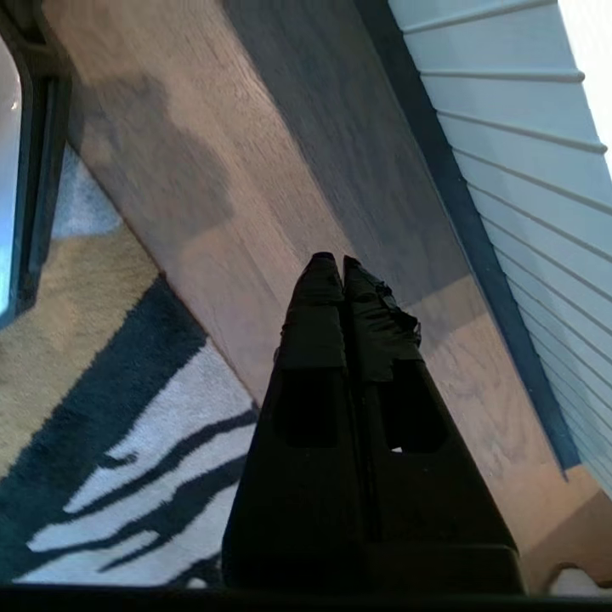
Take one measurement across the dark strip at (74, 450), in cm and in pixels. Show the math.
True size ≈ 7.9 cm
Edges: (43, 426), (95, 467)
Size in pixels = √((95 − 43)² + (467 − 426)²) = 66 px
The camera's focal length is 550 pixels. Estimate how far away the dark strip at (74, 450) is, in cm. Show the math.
Distance from the camera = focal length × true size / size in pixels = 550 × 7.9 / 66 = 65.8 cm
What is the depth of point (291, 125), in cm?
52.8
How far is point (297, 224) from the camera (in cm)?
56.9
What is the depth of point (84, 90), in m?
0.50
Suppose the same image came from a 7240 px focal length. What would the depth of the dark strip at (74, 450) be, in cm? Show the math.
Distance from the camera = focal length × true size / size in pixels = 7240 × 7.9 / 66 = 866.6 cm
